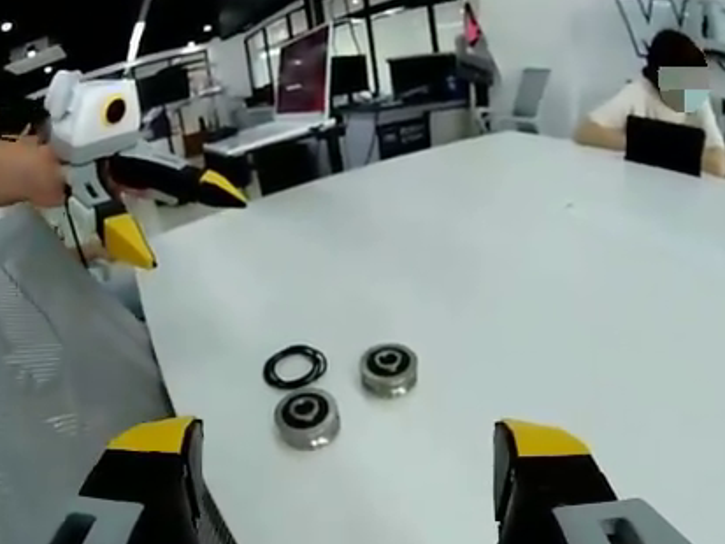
Find the depth of the wheels seen at (309, 418). Measure in centimeters. Answer: 22 centimetres
The point at (178, 128) vs the point at (597, 21): is the first one farther from the camera? True or false? Answer: True
At what distance from the camera does the point at (560, 107) appear in centimeters? Answer: 197 centimetres
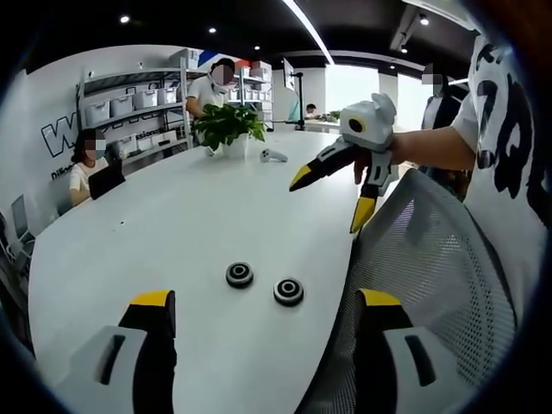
Find the depth of the point at (154, 109). Measure in centimeters. Answer: 166 centimetres
The point at (186, 341) vs the point at (232, 56): is the first one farther from the camera? True or false? Answer: False
At what distance from the camera does the point at (373, 112) appear in centimeters? Answer: 19 centimetres
